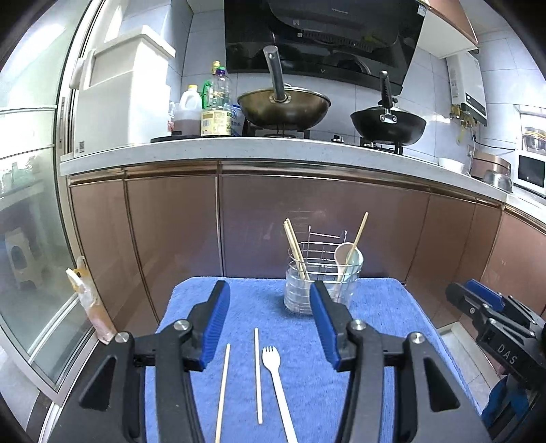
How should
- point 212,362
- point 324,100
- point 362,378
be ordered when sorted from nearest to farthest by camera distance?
point 362,378
point 212,362
point 324,100

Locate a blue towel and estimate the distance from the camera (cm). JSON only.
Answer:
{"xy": [375, 307], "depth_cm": 41.5}

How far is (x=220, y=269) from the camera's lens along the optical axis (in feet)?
1.707

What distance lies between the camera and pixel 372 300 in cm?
43.7

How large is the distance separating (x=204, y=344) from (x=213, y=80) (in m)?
0.738

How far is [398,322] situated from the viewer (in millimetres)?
360

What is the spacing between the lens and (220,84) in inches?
21.93

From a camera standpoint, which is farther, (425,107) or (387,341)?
(425,107)

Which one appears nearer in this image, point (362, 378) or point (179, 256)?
point (362, 378)

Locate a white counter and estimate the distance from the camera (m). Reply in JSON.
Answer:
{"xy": [273, 150], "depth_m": 0.409}

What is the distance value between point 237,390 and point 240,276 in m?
0.313

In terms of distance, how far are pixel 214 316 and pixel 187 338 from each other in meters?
0.019

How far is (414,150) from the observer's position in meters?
0.934

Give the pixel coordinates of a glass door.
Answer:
(30, 239)

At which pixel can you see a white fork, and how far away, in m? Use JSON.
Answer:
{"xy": [276, 378], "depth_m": 0.262}

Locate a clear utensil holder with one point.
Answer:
(298, 295)

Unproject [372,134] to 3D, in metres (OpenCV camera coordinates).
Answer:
(0.376, -0.350, 0.653)

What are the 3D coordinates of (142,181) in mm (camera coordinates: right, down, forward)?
(-309, -116, 430)

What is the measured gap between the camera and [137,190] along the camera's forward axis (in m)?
0.438

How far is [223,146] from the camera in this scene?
403 millimetres

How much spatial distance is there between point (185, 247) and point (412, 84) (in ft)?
4.581

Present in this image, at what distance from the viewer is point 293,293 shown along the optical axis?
392mm

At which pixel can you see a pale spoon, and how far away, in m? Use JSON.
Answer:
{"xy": [346, 258], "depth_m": 0.384}
